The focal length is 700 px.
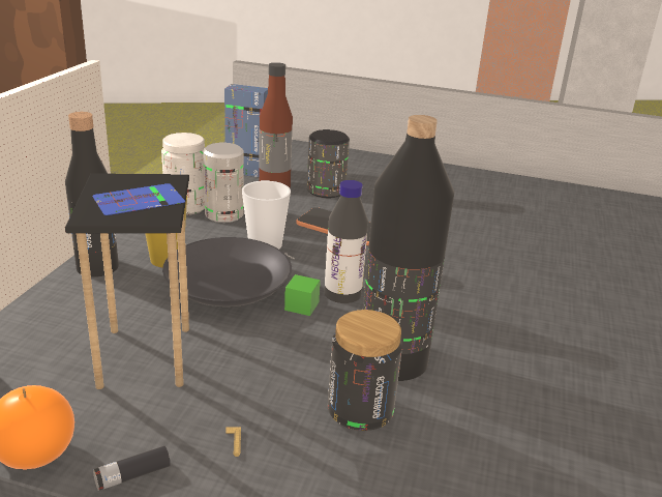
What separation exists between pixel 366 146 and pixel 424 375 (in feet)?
2.539

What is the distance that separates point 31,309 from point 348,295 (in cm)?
42.5

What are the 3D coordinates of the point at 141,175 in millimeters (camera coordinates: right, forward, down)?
(-220, 812, -84)

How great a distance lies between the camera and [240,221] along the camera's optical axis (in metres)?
1.198

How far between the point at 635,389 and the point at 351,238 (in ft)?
1.312

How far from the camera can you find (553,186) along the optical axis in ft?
4.648

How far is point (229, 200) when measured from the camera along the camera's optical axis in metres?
1.167

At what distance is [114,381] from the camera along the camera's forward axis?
0.813 m

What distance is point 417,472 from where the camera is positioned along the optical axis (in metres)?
0.716

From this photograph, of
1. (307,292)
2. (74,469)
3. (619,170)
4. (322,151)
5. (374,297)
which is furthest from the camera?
(619,170)

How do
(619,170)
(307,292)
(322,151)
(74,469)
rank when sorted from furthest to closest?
(619,170), (322,151), (307,292), (74,469)

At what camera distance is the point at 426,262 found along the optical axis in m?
0.771

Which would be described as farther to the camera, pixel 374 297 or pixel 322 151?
pixel 322 151

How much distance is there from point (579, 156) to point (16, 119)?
113.5 centimetres

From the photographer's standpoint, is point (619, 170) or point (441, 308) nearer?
point (441, 308)

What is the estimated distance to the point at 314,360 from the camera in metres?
0.869

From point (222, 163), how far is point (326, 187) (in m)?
0.229

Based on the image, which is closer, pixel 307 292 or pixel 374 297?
pixel 374 297

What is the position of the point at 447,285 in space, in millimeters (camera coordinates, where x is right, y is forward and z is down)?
(174, 1049, 55)

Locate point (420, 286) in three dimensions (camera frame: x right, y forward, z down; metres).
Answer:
(0.100, 0.783, 0.042)

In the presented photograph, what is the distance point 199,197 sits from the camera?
119.6 cm

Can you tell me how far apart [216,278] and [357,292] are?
207 mm

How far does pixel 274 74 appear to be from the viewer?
1221mm
